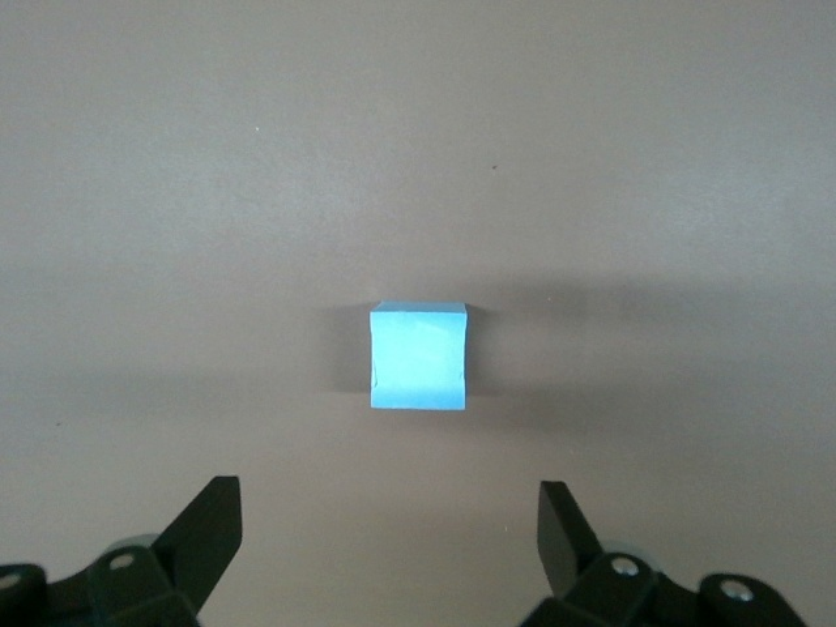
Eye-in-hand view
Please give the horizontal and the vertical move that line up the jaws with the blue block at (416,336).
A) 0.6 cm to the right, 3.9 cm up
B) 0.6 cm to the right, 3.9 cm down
A
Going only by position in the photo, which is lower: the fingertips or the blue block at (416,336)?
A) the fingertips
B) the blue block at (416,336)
A
